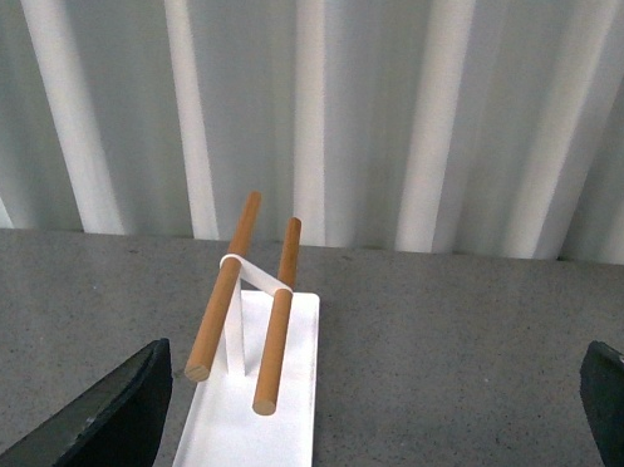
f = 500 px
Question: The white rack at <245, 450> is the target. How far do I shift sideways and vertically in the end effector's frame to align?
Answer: You'd move 7.5 cm left and 27.5 cm down.

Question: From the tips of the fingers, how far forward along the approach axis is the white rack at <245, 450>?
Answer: 19.9 cm from the fingertips.

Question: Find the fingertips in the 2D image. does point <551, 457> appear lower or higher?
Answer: Point <551, 457> is lower in the 2D image.

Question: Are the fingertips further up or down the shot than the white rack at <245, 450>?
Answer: In the shot, the fingertips appear further up.

